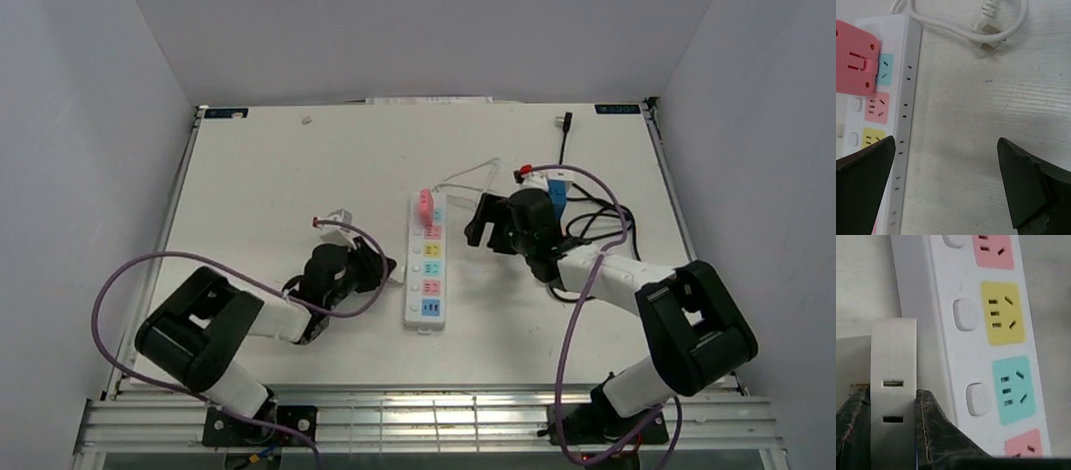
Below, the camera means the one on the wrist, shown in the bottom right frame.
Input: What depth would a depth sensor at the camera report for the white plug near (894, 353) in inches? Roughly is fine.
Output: 5 inches
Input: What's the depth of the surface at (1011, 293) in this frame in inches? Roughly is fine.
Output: 8 inches
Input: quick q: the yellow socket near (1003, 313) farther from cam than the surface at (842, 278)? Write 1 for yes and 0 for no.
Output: 1
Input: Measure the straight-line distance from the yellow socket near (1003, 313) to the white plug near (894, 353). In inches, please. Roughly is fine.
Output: 4 inches
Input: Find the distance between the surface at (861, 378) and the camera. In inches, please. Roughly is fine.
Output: 7 inches
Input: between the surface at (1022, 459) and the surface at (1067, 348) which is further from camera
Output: the surface at (1067, 348)
